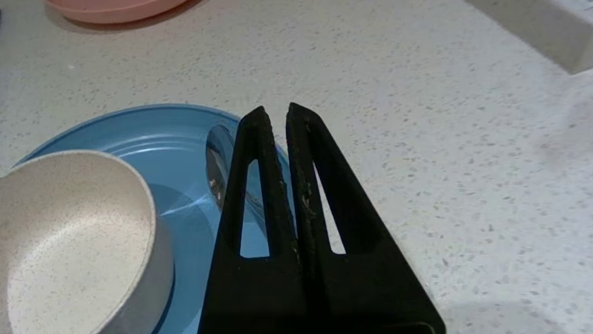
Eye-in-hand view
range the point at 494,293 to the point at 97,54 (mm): 382
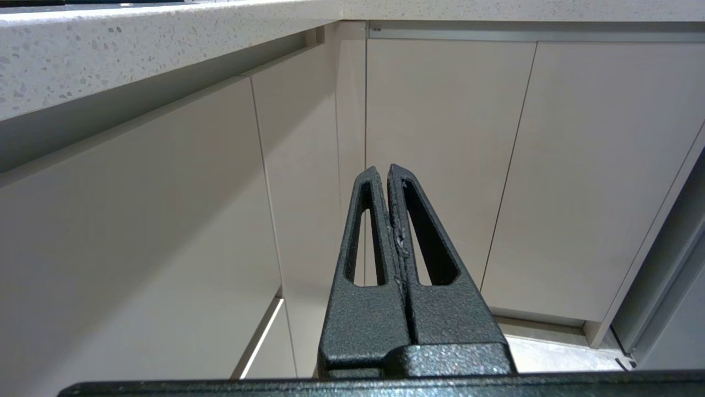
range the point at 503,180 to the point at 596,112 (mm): 211
